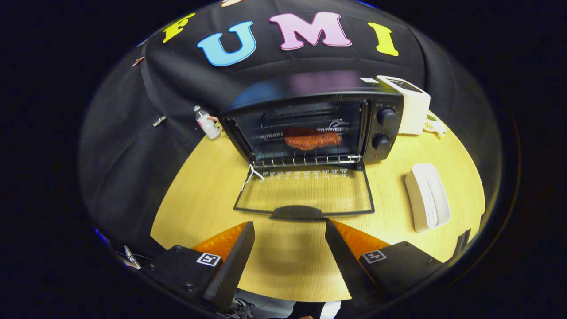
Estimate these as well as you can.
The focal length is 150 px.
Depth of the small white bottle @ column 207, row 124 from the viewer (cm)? 51.0 cm
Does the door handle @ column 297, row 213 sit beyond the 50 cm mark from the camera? no
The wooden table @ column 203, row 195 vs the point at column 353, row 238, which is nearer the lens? the point at column 353, row 238
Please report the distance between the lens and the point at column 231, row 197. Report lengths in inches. 12.8 in
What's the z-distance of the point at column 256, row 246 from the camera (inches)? 9.0 in
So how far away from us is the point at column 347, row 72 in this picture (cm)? 26.6 cm
